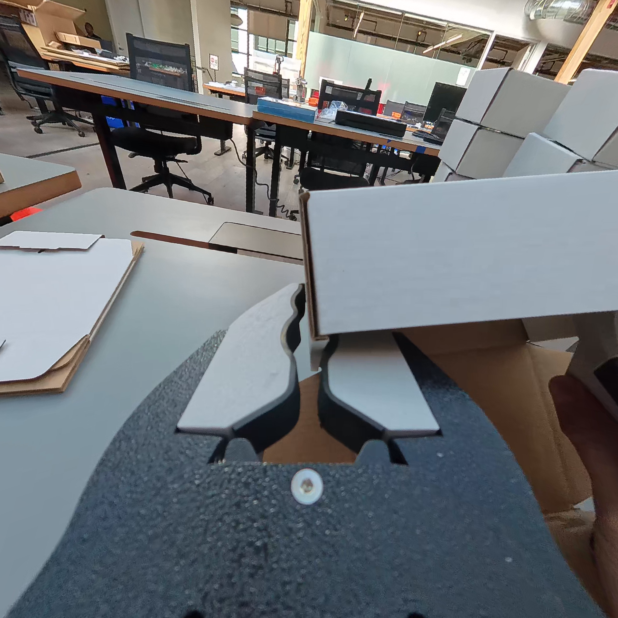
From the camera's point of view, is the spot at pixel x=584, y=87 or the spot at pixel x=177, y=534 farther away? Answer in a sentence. The more distant is the spot at pixel x=584, y=87.
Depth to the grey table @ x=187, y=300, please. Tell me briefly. Somewhere near 318 mm.
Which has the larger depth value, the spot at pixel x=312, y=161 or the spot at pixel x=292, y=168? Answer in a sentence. I think the spot at pixel x=292, y=168.
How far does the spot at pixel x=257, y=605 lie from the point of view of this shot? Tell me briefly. Close to 37 mm.
